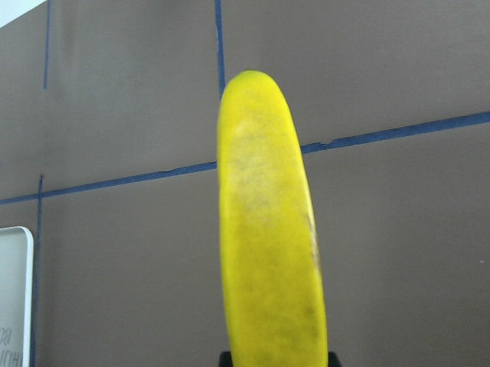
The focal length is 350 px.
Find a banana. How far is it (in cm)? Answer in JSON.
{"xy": [272, 290], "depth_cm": 11.5}
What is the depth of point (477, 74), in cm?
33.1
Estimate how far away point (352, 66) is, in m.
0.391
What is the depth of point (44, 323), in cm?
58.8
